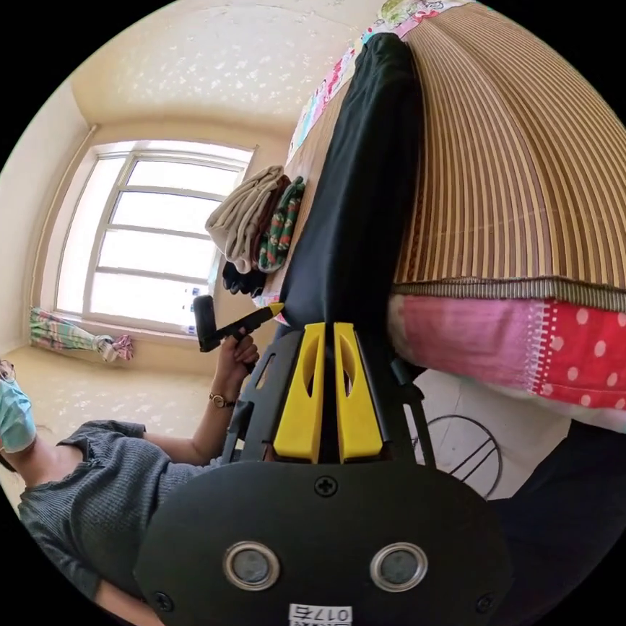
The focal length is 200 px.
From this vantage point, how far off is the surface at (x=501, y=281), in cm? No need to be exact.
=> approx. 8 centimeters
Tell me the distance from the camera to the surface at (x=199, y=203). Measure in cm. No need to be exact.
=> approx. 150 centimeters
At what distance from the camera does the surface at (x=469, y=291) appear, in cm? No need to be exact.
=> approx. 11 centimeters
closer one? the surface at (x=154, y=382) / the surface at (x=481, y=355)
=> the surface at (x=481, y=355)
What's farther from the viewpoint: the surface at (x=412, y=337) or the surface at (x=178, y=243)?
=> the surface at (x=178, y=243)
